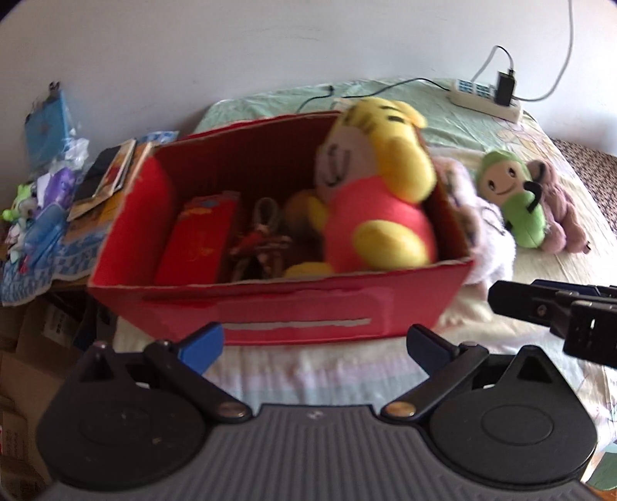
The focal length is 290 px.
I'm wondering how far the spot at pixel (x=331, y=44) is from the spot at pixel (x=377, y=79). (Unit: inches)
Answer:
around 5.6 inches
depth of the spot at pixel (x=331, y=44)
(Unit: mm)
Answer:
around 523 millimeters
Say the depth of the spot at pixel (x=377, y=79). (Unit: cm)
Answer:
around 59.1 centimeters
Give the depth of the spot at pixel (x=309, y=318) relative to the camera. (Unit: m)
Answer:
around 0.217 meters
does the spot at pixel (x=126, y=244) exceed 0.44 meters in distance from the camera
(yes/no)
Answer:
no
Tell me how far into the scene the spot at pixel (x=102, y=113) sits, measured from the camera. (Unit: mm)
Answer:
around 586 millimeters
